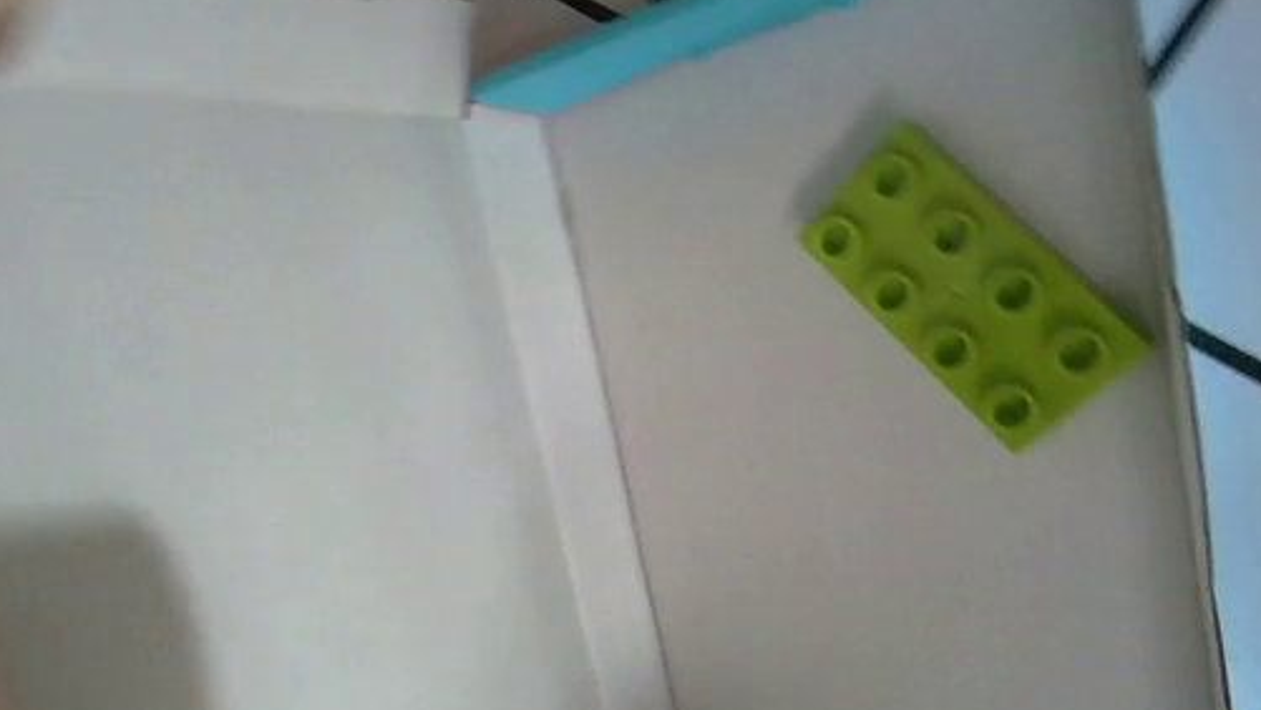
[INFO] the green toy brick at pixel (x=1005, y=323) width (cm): 3.1
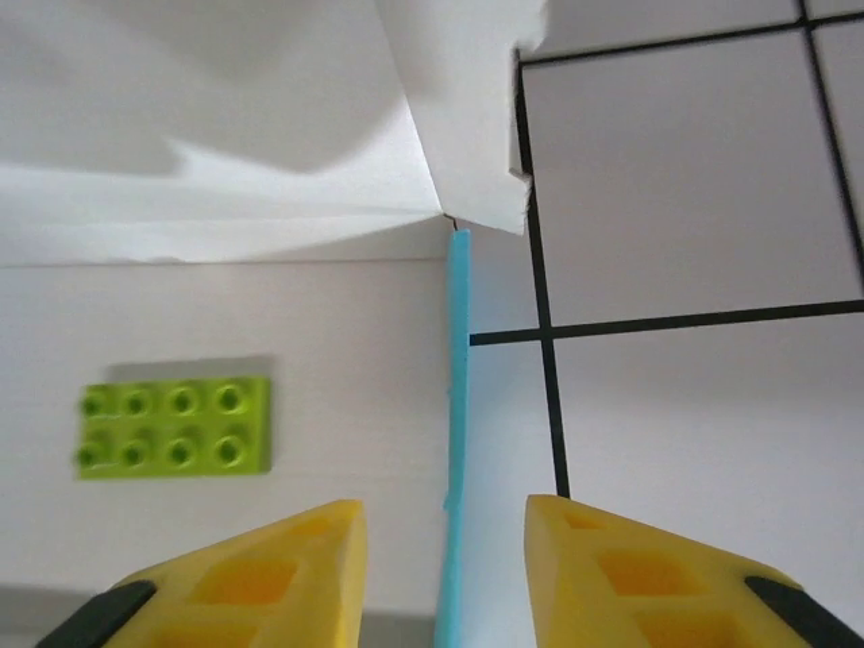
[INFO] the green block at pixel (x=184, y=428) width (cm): 3.1
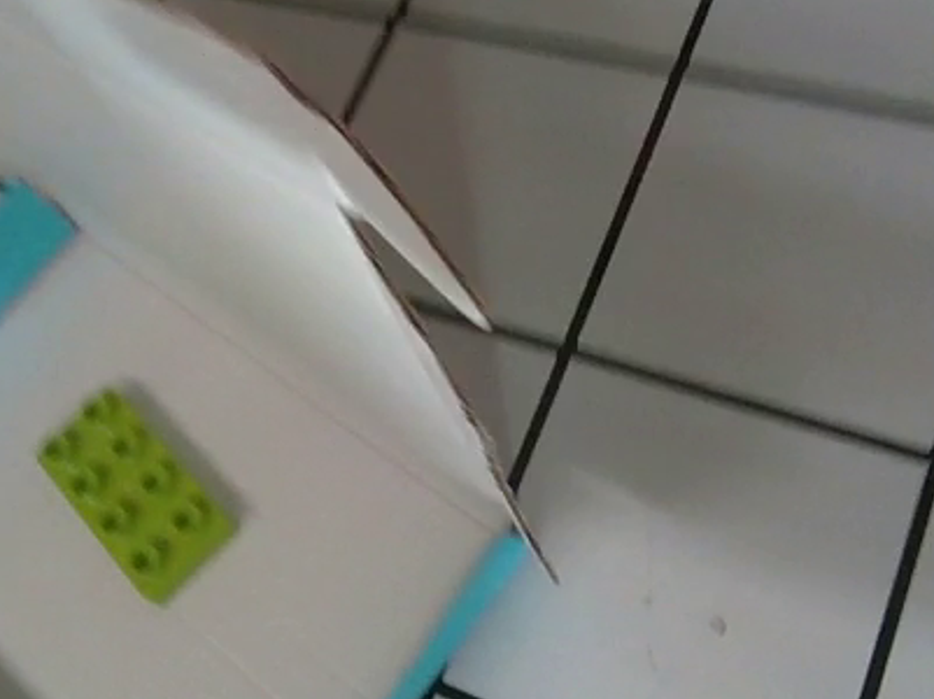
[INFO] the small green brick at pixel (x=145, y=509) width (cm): 3.1
